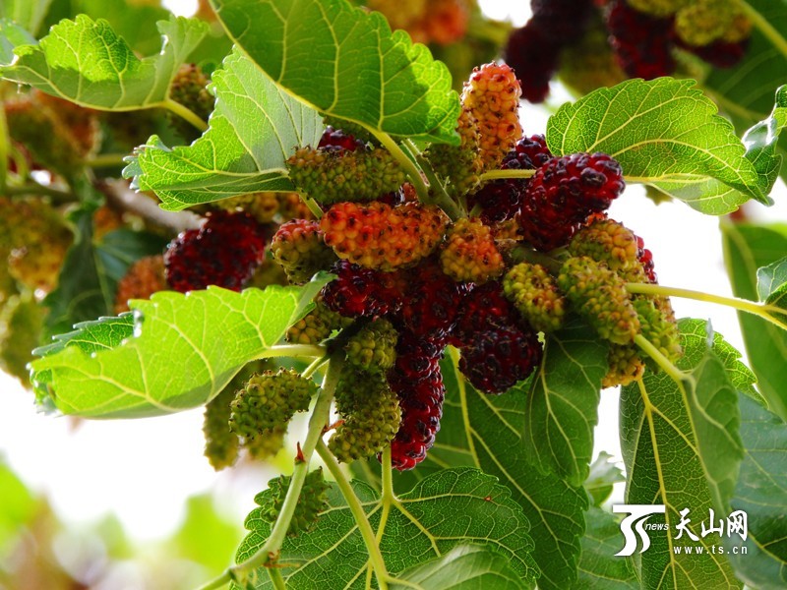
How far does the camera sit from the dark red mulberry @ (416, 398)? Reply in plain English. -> The depth is 11.4 inches.
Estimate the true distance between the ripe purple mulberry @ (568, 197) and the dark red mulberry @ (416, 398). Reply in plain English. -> Close to 2.0 inches.
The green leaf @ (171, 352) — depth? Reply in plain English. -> It's 9.9 inches away.
